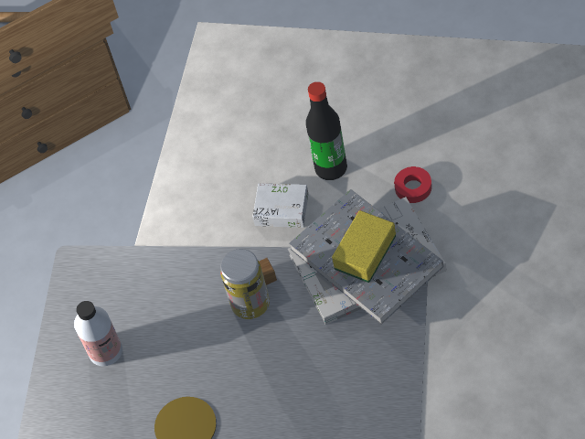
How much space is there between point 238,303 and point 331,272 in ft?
0.554

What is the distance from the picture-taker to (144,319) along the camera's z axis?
262.2cm

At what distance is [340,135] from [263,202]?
7.21 inches

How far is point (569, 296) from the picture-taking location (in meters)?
2.543

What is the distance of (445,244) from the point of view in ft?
8.632

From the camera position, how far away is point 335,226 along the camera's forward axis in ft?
8.615

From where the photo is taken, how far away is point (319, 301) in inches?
101.22

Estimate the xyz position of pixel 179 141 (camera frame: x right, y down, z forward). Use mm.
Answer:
(-212, -147, 2831)

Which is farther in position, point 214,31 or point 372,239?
point 214,31

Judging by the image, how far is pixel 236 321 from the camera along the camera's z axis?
2.597 m

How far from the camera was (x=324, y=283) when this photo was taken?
101.92 inches

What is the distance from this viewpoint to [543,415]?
243.0cm

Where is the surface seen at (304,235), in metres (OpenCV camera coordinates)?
(0.021, 0.028, 2.624)

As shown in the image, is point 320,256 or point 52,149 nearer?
point 320,256

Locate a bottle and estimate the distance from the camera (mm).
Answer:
(97, 334), 2497 mm

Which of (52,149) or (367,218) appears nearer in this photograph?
(367,218)

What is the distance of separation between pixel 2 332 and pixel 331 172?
4.411 feet

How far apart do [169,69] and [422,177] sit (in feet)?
5.230
